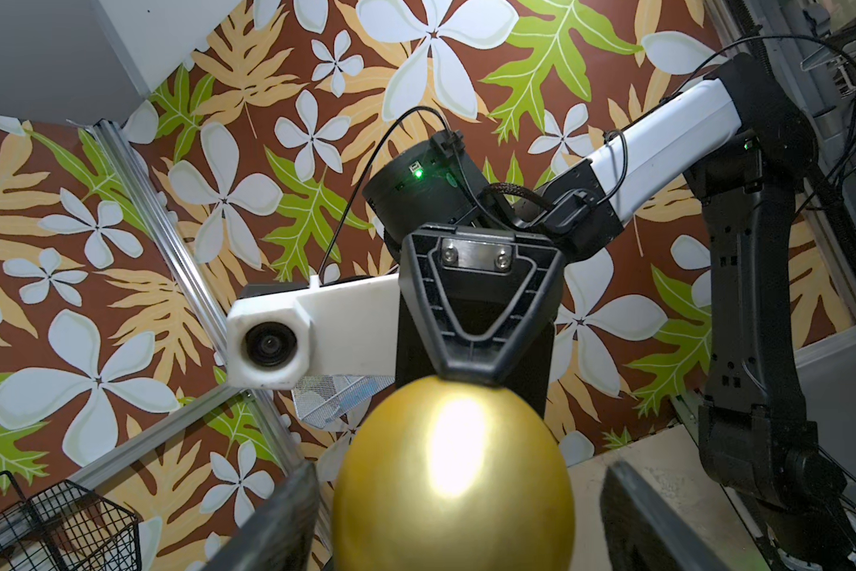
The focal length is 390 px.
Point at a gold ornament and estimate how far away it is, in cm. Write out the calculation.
Location: (455, 499)
Endpoints: (334, 497), (572, 497)
Size in pixels = 572 − 334 = 238 px
True size ≈ 5.3 cm
Distance = focal length × true size / size in pixels = 390 × 5.3 / 238 = 8.7 cm
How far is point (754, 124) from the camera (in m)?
0.328
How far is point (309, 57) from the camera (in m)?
0.688
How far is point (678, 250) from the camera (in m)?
0.622
